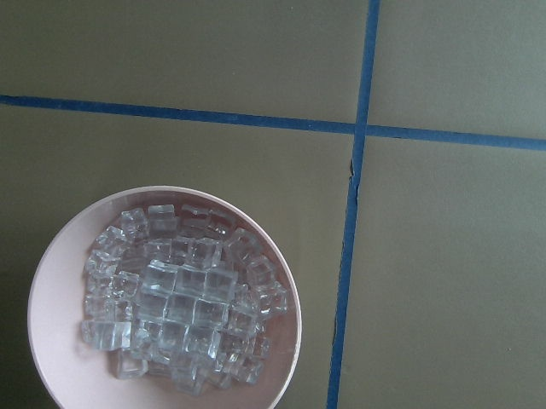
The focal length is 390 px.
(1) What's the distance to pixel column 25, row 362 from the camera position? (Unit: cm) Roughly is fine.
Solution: Measured from the camera, pixel column 25, row 362 is 39 centimetres away.
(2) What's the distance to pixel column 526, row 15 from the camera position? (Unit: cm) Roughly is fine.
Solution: Measured from the camera, pixel column 526, row 15 is 36 centimetres away.
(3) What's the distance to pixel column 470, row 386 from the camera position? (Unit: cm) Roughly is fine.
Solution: Measured from the camera, pixel column 470, row 386 is 38 centimetres away.
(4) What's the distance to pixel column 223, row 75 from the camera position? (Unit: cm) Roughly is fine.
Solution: Measured from the camera, pixel column 223, row 75 is 38 centimetres away.
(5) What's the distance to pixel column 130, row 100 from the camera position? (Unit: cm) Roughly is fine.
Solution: Measured from the camera, pixel column 130, row 100 is 38 centimetres away.
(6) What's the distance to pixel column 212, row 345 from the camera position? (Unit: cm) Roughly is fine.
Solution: Measured from the camera, pixel column 212, row 345 is 32 centimetres away.
